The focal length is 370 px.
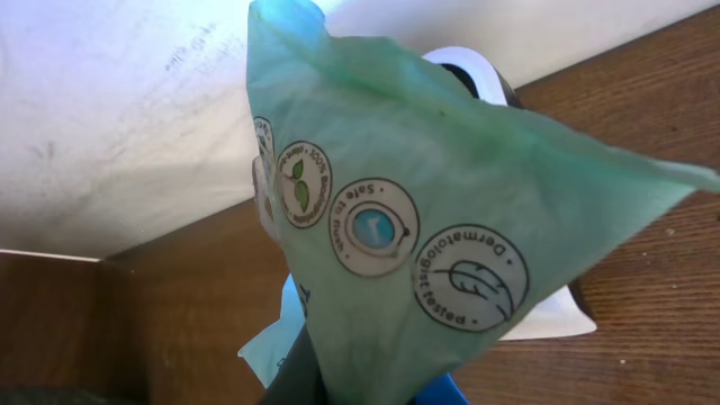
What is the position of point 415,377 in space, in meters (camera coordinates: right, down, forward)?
(0.010, 0.029, 0.061)

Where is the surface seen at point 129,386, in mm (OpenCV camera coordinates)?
(-309, 253, 493)

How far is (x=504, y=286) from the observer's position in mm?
59

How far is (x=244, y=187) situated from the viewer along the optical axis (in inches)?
14.75

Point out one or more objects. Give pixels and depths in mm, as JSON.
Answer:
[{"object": "green packet", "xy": [406, 225], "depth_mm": 64}]

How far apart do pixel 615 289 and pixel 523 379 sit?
2.43 inches

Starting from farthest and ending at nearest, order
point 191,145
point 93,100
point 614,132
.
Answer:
point 191,145 → point 93,100 → point 614,132

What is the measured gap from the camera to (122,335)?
1.832 ft

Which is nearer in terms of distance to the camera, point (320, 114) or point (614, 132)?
point (320, 114)

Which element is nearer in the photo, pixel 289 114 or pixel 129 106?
pixel 289 114

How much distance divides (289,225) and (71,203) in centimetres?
46.2

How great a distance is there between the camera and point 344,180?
0.226 feet

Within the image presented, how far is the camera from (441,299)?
0.199 feet

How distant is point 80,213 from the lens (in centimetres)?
44.7

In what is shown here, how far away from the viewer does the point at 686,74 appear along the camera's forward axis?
6.51 inches

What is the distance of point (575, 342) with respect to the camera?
0.169 metres

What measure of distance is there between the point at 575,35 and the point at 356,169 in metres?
0.183

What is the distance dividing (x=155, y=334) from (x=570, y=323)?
1.634ft
